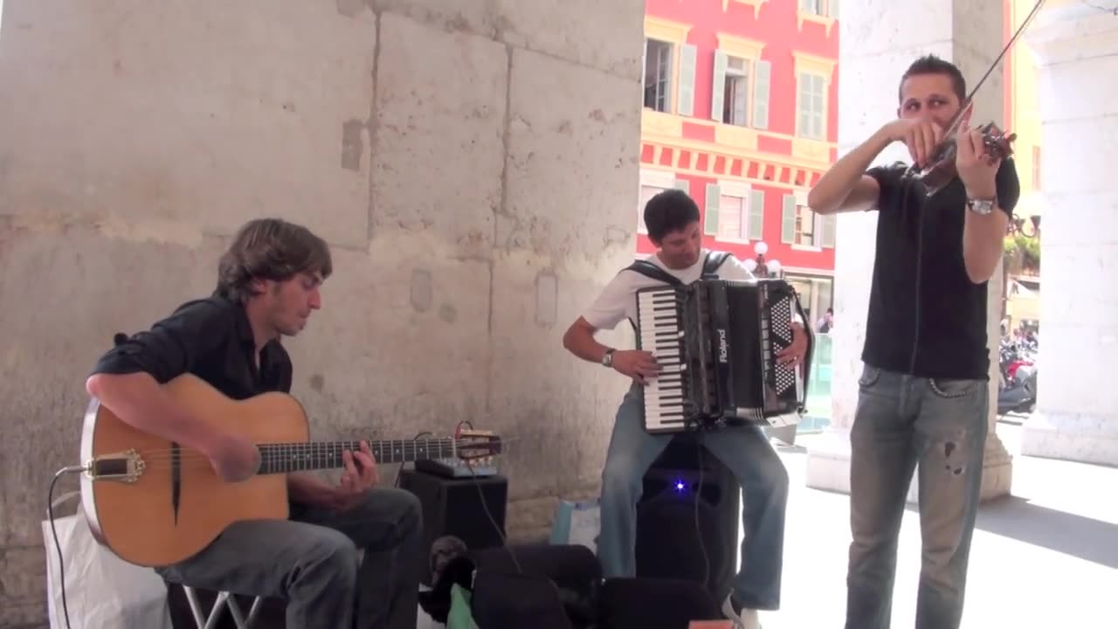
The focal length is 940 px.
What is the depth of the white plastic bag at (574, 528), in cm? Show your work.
Edges: (591, 499), (591, 550)
True span ≈ 20.1 cm
Span in pixels = 550 − 499 = 51 px
Distance from the camera = focal length × true span ÷ span in pixels = 940 × 20.1 ÷ 51 = 370.5 cm
